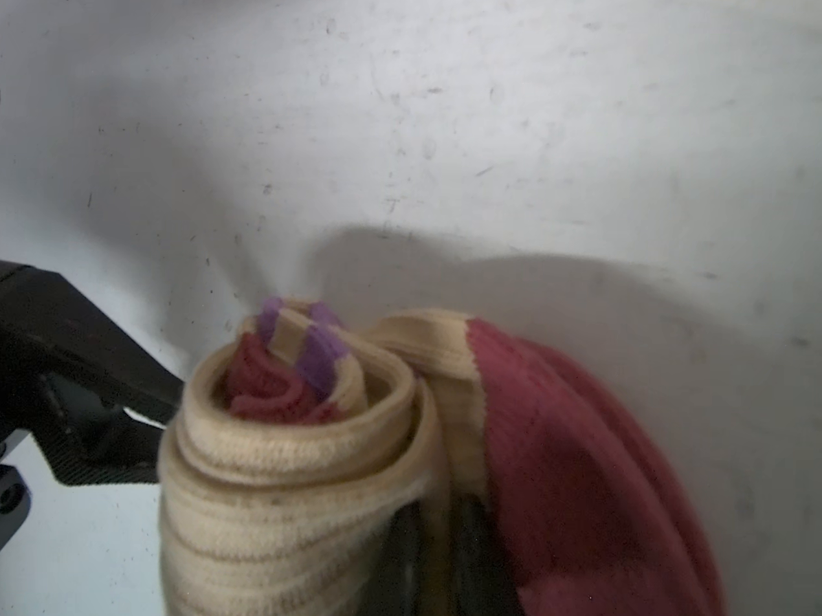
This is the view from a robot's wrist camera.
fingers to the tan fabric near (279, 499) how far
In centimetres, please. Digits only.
3.5
